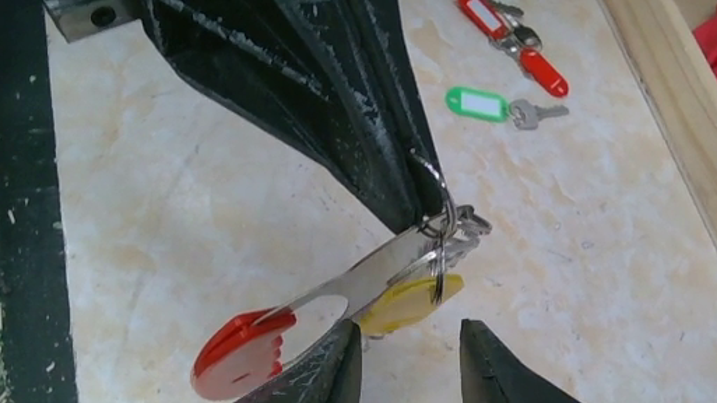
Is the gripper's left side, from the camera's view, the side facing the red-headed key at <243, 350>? yes
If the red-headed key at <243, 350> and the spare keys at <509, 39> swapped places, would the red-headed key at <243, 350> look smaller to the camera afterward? yes
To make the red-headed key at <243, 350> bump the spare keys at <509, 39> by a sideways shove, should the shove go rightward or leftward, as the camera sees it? rightward
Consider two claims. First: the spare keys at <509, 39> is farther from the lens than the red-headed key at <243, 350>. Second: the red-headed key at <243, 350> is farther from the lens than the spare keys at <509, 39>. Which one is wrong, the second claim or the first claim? the second claim
